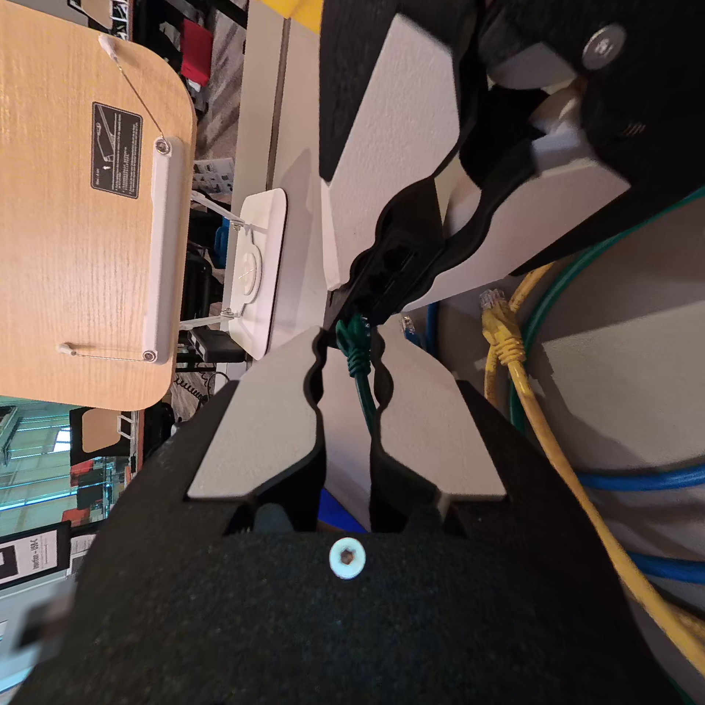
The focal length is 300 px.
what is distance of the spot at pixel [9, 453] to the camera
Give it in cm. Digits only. 489.1
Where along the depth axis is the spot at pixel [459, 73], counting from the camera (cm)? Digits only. 6.2
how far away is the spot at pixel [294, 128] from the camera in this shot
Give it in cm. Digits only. 35.0
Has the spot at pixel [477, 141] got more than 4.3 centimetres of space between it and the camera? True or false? true
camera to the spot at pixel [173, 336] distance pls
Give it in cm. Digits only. 31.3
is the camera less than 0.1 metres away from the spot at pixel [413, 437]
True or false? true
